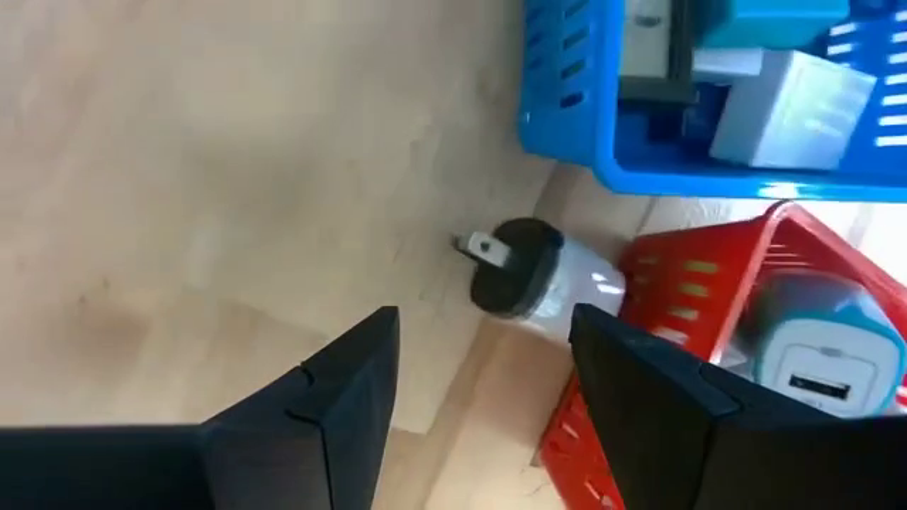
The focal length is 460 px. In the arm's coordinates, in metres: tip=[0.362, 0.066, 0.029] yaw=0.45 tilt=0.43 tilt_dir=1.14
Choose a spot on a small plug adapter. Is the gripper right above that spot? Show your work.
Small plug adapter: pixel (532, 278)
Where the gripper would land: (442, 298)
Gap right in the image ~ 0.019 m
Gap up in the image ~ 0.009 m
Image right, in the arm's axes = (cos(yaw), sin(yaw)) = (cos(0.45), sin(0.45)) = (0.900, 0.435)
Image up, in the arm's axes = (-sin(yaw), cos(yaw)) = (-0.435, 0.900)
Move = gap right * image right + gap up * image up = 0.019 * (0.900, 0.435) + 0.009 * (-0.435, 0.900) = (0.013, 0.016) m
Goal = tip + move = (0.362, 0.066) + (0.013, 0.016) = (0.375, 0.082) m
Length of the move = sqrt(0.013**2 + 0.016**2) = 0.021 m
Lined up (within 0.02 m)? 0.021 >= 0.02, so no
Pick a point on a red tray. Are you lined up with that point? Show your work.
Red tray: pixel (666, 306)
Where the gripper would land: (442, 298)
Gap right in the image ~ 0.062 m
Gap up in the image ~ -0.001 m
Image right, in the arm's axes = (cos(yaw), sin(yaw)) = (cos(0.45), sin(0.45)) = (0.900, 0.435)
Image up, in the arm's axes = (-sin(yaw), cos(yaw)) = (-0.435, 0.900)
Move = gap right * image right + gap up * image up = 0.062 * (0.900, 0.435) + (-0.001) * (-0.435, 0.900) = (0.056, 0.026) m
Goal = tip + move = (0.362, 0.066) + (0.056, 0.026) = (0.418, 0.092) m
Length of the move = sqrt(0.056**2 + 0.026**2) = 0.062 m
Lined up (within 0.02 m)? 0.062 >= 0.02, so no
